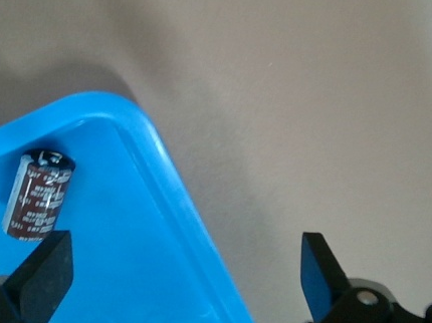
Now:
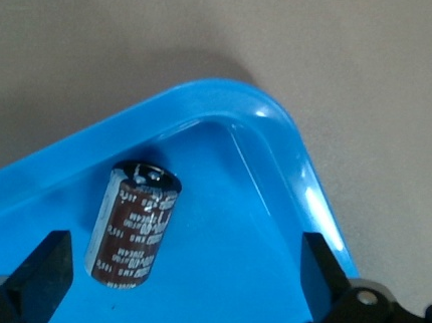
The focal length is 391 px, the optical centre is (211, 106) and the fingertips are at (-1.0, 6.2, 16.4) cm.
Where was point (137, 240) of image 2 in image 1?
[41, 205]
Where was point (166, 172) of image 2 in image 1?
[64, 156]
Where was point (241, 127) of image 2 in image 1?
[117, 125]
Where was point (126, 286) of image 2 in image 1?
[33, 239]
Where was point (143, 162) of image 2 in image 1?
[46, 149]
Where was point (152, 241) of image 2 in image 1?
[53, 205]
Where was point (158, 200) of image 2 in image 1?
[56, 176]
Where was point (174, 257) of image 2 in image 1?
[71, 217]
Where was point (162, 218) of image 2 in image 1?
[60, 189]
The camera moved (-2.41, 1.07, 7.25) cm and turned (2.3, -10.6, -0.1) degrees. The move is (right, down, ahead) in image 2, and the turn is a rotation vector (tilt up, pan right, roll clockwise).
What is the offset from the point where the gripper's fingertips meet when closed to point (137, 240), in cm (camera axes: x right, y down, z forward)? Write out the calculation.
Same point in image 1: (41, 205)
Lens distortion: small, but the shift is too small to rely on once the turn is undone
Estimated depth ≈ 15.2 cm
Right of the camera = (x − centre x) × depth ÷ focal length = (137 − 211) × 15.2 ÷ 391 = -2.9 cm
Down from the camera = (y − centre y) × depth ÷ focal length = (240 − 106) × 15.2 ÷ 391 = 5.2 cm
Offset = (right, down, depth) − fingertips = (-2.9, 5.2, 15.2) − (-1.0, 6.2, 16.4) = (-1.9, -1.0, -1.2) cm
Between the fingers? maybe
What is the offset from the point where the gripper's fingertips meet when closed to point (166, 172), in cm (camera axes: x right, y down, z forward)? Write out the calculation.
Same point in image 1: (64, 156)
Lens distortion: small
With the camera's turn undone = (64, 156) rotated by (-2.3, 10.6, 0.1) degrees = (141, 169)
Disparity in x = 141 − 166 = -25 px
Pixels from centre = 141 − 211 = -70 px
Depth = (focal length × move right − pixels from centre × move ahead) ÷ disparity = (391 × (-2.41) − (-70) × 7.25) ÷ (-25) = (-942.31 − (-507.5)) ÷ (-25) = -434.81 ÷ (-25) = 17.4 cm
Right of the camera = (x − centre x) × depth ÷ focal length = (166 − 211) × 17.4 ÷ 391 = -2.0 cm
Down from the camera = (y − centre y) × depth ÷ focal length = (172 − 106) × 17.4 ÷ 391 = 2.9 cm
Offset = (right, down, depth) − fingertips = (-2.0, 2.9, 17.4) − (-1.0, 6.2, 16.4) = (-1.0, -3.3, 1.0) cm
Between the fingers? no
